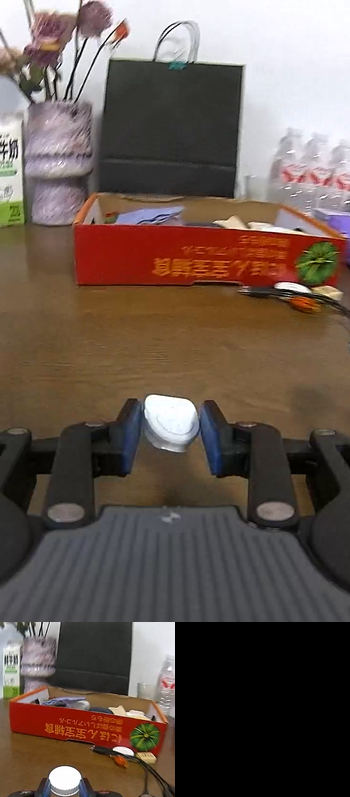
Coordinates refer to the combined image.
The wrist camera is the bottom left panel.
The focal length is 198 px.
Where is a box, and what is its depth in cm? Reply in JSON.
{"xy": [85, 728], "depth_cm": 36.9}
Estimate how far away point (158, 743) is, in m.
0.339
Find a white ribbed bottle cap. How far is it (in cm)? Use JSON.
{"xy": [65, 780], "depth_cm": 14.1}
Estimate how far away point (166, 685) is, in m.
0.582
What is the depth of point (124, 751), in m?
0.343
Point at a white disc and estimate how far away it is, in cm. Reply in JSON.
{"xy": [122, 750], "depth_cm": 34.8}
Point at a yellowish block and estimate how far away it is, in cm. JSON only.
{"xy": [145, 756], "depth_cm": 32.8}
